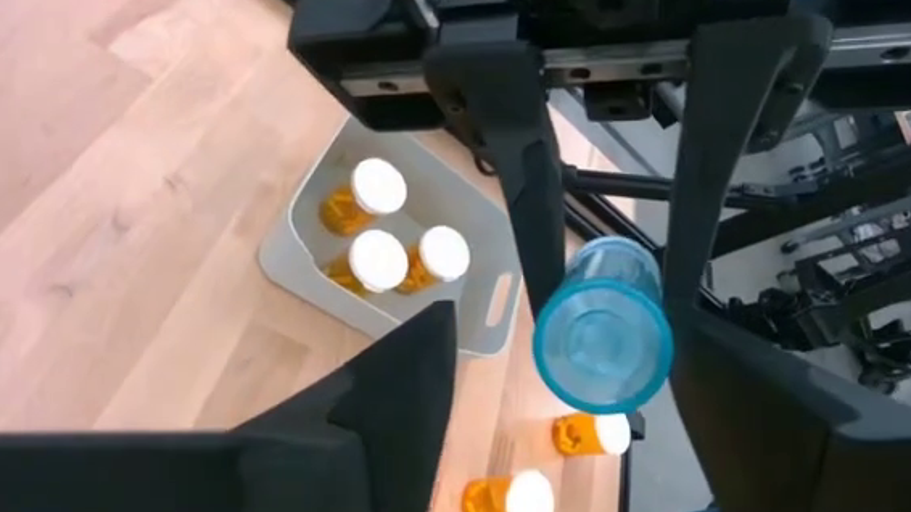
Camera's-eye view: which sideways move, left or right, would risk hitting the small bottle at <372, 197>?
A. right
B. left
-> B. left
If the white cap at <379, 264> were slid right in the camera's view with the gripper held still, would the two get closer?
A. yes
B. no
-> A. yes
